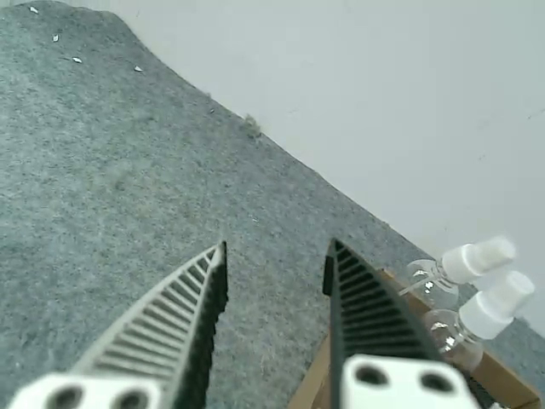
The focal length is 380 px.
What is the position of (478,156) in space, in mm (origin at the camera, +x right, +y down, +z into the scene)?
(257, -64, 481)

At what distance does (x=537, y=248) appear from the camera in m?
0.489

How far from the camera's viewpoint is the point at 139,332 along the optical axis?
88mm

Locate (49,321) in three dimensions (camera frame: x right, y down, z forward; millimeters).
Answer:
(-148, 76, 257)

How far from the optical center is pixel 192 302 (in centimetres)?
9.9

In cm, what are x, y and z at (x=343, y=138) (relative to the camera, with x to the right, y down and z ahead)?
(10.0, -9.8, 54.0)

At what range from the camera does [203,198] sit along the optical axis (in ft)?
1.359

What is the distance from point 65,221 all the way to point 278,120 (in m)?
0.337

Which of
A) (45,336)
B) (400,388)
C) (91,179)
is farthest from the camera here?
(91,179)

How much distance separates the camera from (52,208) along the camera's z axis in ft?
1.054

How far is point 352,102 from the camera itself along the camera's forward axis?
520 millimetres

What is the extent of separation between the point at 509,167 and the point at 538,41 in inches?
5.65

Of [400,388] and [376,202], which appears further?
[376,202]

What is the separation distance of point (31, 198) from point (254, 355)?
225mm

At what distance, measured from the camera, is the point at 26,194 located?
1.045 feet

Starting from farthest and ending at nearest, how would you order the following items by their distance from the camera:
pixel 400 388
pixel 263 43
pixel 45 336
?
pixel 263 43 → pixel 45 336 → pixel 400 388

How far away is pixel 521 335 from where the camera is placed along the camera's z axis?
0.520 meters

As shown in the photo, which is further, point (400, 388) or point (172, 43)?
point (172, 43)

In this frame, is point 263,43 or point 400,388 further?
point 263,43

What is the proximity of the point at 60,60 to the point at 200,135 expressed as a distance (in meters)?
0.183

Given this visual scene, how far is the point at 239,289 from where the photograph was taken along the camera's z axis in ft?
1.162

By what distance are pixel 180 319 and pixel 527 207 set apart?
514 mm

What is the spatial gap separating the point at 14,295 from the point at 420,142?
1.523ft
